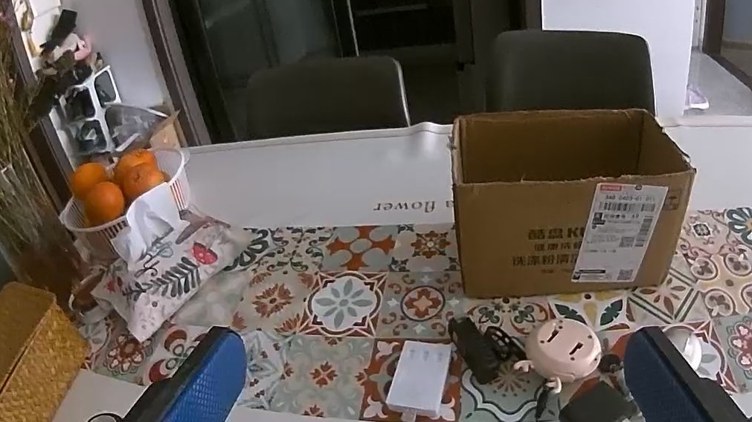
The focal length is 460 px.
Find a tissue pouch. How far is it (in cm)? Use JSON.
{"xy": [165, 269], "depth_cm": 50.8}
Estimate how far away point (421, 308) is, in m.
0.50
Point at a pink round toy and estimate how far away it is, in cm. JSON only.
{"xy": [563, 351], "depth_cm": 39.0}
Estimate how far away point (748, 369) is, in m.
0.36
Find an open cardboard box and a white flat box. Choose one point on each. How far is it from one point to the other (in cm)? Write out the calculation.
Open cardboard box: pixel (570, 209), depth ≈ 41.7 cm
White flat box: pixel (418, 374), depth ≈ 41.1 cm
Gap in the image plane ≈ 21.2 cm
Depth gap = 41.7 - 41.1 = 0.6 cm
Straight-line distance = √(gap in the image plane² + depth gap²) = √(21.2² + 0.6²) = 21.2 cm
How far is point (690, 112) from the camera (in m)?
1.90
